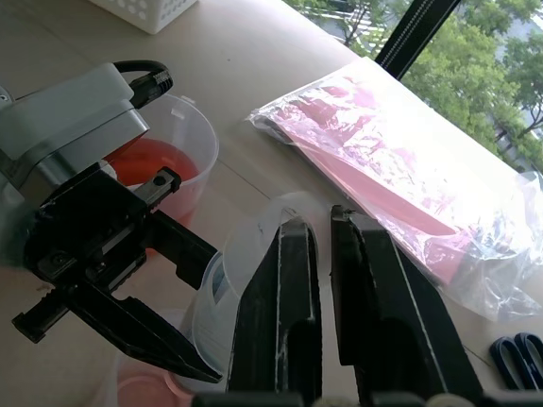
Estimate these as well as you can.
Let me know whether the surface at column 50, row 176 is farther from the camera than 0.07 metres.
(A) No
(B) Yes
(B) Yes

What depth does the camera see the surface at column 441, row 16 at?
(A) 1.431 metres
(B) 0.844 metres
(B) 0.844 metres

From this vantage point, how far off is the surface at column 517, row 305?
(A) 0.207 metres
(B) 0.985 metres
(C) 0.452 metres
(C) 0.452 metres

